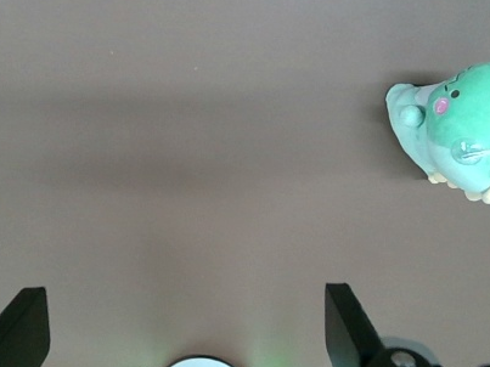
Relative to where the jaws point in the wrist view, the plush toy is 0.9in up.
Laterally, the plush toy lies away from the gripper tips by 9.6in to the right.
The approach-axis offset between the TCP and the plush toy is 10.3in.
